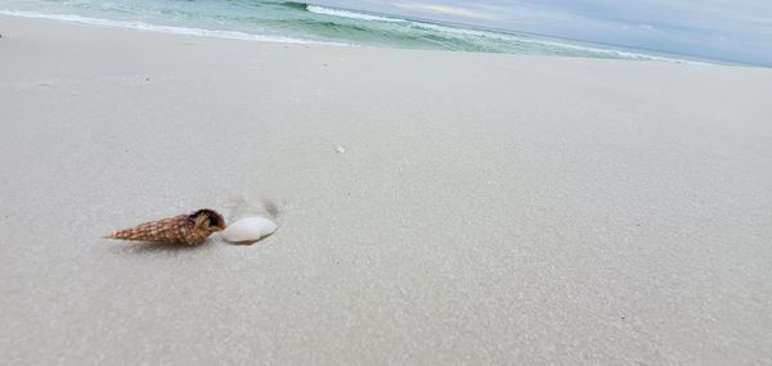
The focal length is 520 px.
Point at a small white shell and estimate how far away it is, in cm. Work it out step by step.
Position in the image: (248, 229)
Opposite edges: (221, 234), (275, 224)
Size in pixels = √((275 − 221)² + (234 − 224)²) = 55 px
Real size ≈ 2.1 cm
Depth = focal length × real size ÷ size in pixels = 520 × 2.1 ÷ 55 = 19.9 cm
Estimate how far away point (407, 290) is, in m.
0.172
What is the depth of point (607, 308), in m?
0.170
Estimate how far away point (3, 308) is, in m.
0.153
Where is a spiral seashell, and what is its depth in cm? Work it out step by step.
Position in the image: (175, 229)
Opposite edges: (104, 236), (224, 222)
Size in pixels = √((224 − 104)² + (236 − 222)²) = 121 px
Real size ≈ 4.2 cm
Depth = focal length × real size ÷ size in pixels = 520 × 4.2 ÷ 121 = 18.0 cm
